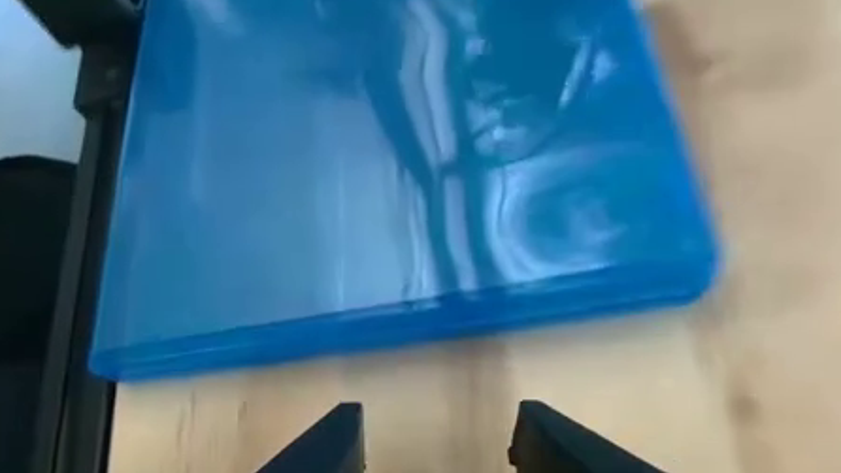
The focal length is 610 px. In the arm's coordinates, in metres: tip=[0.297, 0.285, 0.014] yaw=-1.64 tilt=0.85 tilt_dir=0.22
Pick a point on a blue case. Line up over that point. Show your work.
Blue case: at (406, 179)
Where the gripper would land: (457, 451)
Error right in the picture ≈ -0.010 m
Error up in the picture ≈ 0.077 m
Picture right, in the arm's axes = (cos(yaw), sin(yaw)) = (cos(-1.64), sin(-1.64)) = (-0.069, -0.998)
Picture up, in the arm's axes = (-sin(yaw), cos(yaw)) = (0.998, -0.069)
Move = error right · picture right + error up · picture up = -0.010 · (-0.069, -0.998) + 0.077 · (0.998, -0.069) = (0.078, 0.005) m
Target = tip + move = (0.297, 0.285) + (0.078, 0.005) = (0.375, 0.290) m
Distance to move = √(0.078² + 0.005²) = 0.078 m
Lined up already (within 0.02 m)? 0.078 ≥ 0.02, so no
